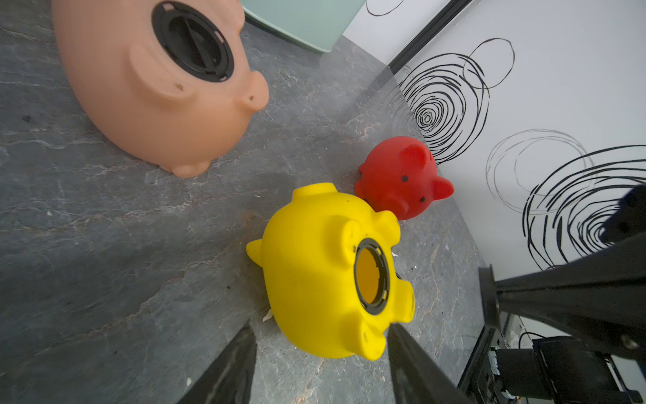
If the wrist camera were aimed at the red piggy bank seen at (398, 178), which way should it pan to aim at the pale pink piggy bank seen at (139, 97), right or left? Left.
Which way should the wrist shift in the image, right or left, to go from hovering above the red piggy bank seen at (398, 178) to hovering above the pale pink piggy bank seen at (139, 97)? Left.
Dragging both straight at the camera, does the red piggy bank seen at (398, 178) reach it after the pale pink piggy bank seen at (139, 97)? Yes.
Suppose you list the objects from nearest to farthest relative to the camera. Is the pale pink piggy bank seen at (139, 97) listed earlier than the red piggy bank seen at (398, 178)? Yes.
